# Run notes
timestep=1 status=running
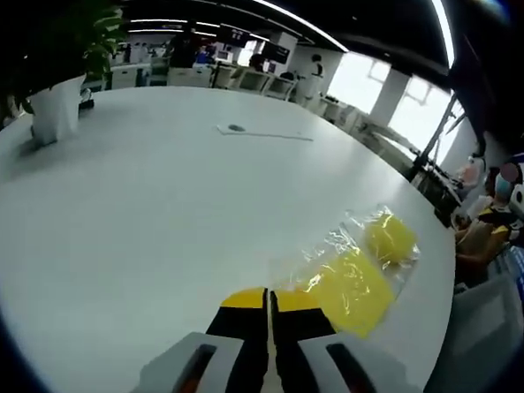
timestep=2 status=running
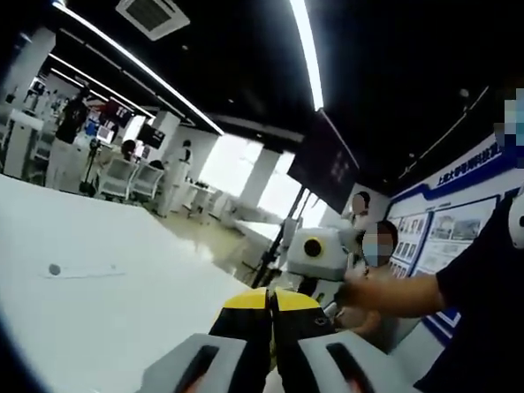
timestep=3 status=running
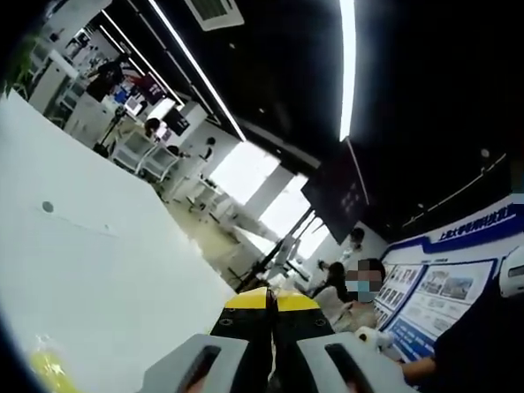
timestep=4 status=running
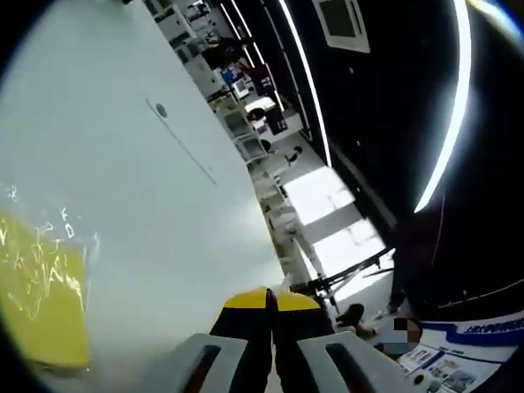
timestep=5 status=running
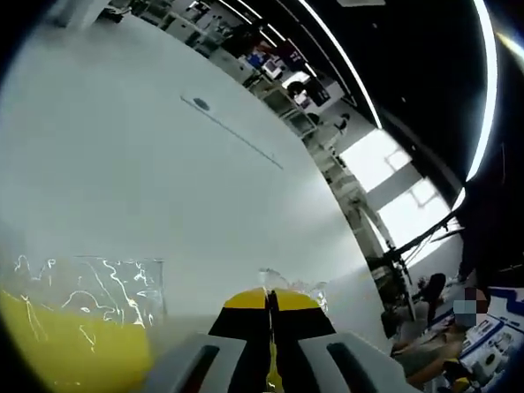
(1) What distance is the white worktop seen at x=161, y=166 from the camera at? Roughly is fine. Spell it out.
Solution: Seventeen centimetres.
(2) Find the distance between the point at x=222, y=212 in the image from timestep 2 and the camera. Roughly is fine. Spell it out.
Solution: Five hundred twenty-six centimetres.
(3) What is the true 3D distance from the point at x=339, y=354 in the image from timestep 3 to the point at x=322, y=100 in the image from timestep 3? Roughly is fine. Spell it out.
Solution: Three hundred four centimetres.
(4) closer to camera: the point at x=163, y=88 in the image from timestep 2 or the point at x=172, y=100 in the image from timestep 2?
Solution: The point at x=163, y=88 in the image from timestep 2.
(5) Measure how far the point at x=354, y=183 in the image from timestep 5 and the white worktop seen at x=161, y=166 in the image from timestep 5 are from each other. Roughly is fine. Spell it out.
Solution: Four hundred seventy-six centimetres.
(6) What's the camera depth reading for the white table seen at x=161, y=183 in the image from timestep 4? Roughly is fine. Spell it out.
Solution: Twenty-six centimetres.
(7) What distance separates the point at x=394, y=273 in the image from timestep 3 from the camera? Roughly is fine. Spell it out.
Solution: Two hundred forty-one centimetres.
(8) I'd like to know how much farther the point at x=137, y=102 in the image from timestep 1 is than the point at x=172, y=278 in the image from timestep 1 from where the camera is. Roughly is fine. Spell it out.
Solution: Thirty-one centimetres.
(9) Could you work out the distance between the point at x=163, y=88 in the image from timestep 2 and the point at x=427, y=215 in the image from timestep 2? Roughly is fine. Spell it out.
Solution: Six hundred thirty-two centimetres.
